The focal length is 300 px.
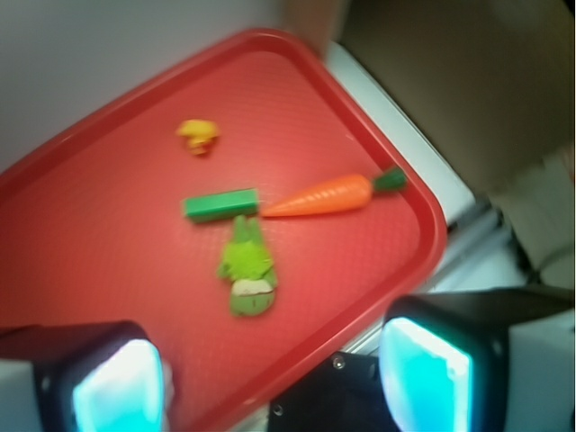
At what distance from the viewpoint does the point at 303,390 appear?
233mm

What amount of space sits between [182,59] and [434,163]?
280mm

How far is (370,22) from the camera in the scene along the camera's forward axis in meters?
0.28

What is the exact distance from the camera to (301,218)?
0.915 ft

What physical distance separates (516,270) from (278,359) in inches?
10.16

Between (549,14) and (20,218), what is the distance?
18.12 inches

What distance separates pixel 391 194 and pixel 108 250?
10.79 inches

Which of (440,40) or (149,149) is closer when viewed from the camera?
(440,40)

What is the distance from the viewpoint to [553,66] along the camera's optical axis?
17.2 centimetres

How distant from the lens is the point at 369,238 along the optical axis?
0.904ft

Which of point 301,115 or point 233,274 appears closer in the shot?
point 233,274

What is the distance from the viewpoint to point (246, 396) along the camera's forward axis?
0.776 feet

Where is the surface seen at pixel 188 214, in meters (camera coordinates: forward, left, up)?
(0.258, 0.074, 0.005)

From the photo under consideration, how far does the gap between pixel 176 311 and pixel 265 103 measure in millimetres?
221

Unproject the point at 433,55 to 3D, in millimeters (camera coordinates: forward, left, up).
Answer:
(246, -139, 143)

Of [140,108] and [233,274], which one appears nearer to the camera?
[233,274]

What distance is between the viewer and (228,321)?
25.9 cm

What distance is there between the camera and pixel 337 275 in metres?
0.27

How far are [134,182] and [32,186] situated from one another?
0.11m

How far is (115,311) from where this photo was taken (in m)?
0.26

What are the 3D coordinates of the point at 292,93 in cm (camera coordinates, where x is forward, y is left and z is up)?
(30.9, -1.9, 13.4)
